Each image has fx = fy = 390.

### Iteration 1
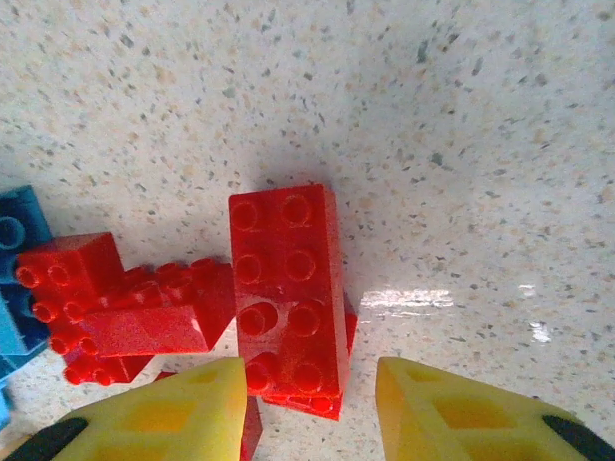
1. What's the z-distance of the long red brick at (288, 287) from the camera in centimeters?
11.6 centimeters
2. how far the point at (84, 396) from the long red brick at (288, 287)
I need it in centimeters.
16.3 centimeters
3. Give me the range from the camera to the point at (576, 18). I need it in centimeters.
10.4 centimeters

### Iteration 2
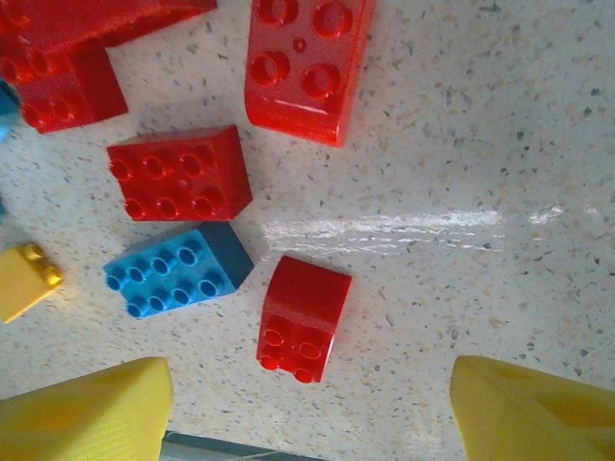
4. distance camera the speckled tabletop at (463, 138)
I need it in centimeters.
12.7 centimeters

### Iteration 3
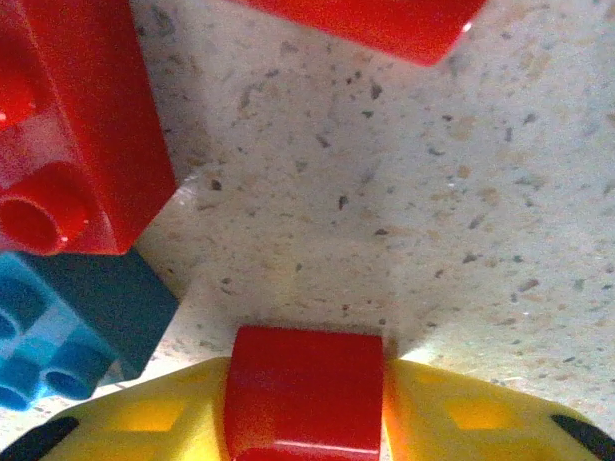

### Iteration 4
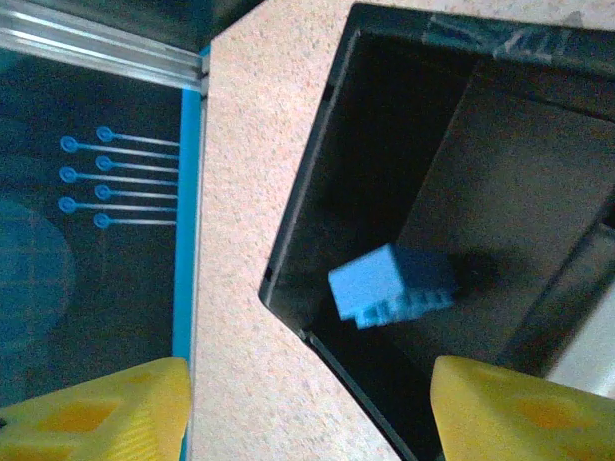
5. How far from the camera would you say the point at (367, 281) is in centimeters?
16.5 centimeters

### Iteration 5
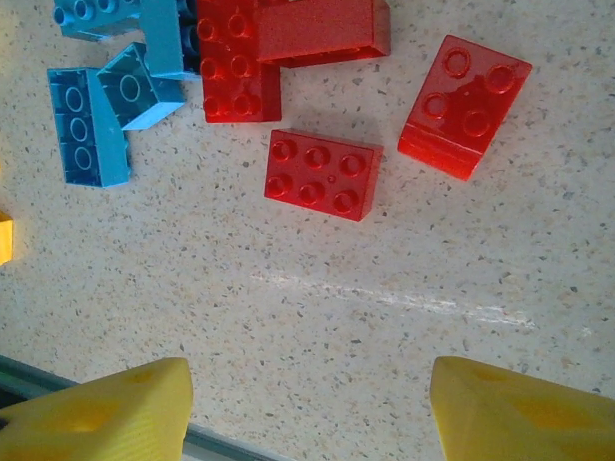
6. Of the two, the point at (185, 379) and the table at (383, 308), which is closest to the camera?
The point at (185, 379)
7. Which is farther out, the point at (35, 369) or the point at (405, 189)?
The point at (35, 369)
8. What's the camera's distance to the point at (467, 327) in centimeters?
18.4 centimeters

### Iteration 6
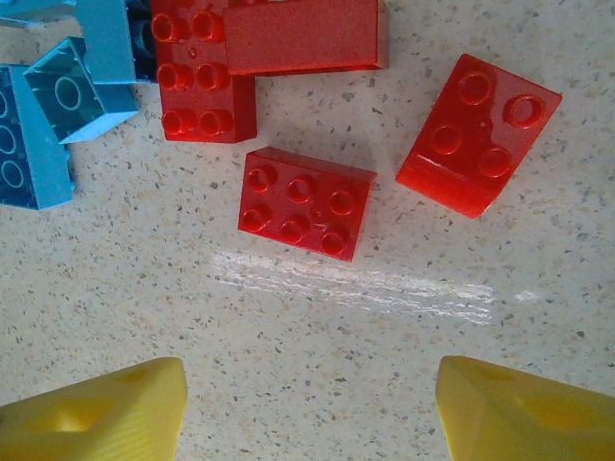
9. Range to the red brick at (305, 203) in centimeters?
14.4 centimeters
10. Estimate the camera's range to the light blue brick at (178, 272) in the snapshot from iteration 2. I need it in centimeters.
16.8 centimeters
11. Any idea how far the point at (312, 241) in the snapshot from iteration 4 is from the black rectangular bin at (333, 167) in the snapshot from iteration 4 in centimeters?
3.6 centimeters
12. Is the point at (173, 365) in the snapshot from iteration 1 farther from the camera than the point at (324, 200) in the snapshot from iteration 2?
Yes
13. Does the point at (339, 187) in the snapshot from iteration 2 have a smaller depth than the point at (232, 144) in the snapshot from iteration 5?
Yes
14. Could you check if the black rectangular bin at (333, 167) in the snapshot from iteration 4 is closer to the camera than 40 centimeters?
Yes
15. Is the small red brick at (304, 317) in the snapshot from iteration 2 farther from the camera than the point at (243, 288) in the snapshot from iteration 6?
No
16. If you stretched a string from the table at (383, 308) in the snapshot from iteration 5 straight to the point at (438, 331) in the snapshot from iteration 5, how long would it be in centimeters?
2.8 centimeters
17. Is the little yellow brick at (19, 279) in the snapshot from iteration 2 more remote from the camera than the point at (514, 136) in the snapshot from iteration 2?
Yes
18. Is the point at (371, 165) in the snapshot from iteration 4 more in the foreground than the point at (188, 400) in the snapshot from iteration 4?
No
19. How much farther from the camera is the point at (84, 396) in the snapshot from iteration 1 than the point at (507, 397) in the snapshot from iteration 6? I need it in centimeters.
13.9 centimeters
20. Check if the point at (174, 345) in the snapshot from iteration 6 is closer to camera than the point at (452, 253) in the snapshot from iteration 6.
No
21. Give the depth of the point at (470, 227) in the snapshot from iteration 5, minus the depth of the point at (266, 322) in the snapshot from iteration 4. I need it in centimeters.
-17.3 centimeters
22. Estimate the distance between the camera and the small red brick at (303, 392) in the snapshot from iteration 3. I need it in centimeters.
7.6 centimeters
